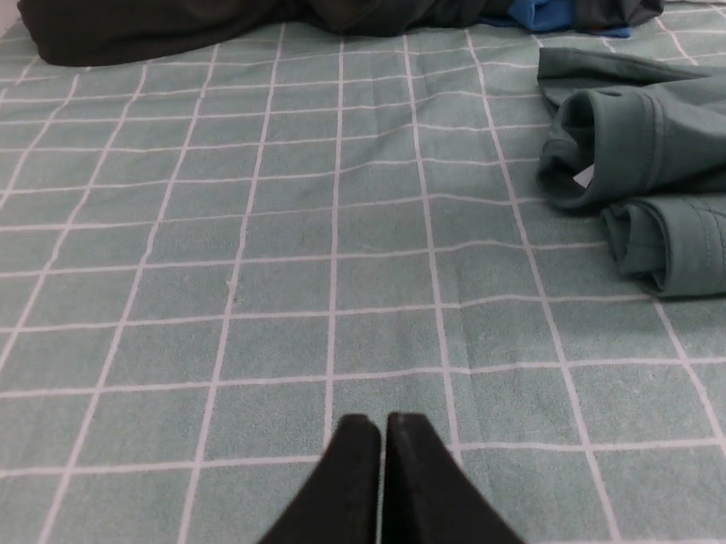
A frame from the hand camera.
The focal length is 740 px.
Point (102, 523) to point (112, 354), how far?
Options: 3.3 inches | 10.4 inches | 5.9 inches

3.3 inches

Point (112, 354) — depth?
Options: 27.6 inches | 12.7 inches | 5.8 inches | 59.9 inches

12.7 inches

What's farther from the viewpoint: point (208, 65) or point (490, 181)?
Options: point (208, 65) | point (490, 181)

point (208, 65)

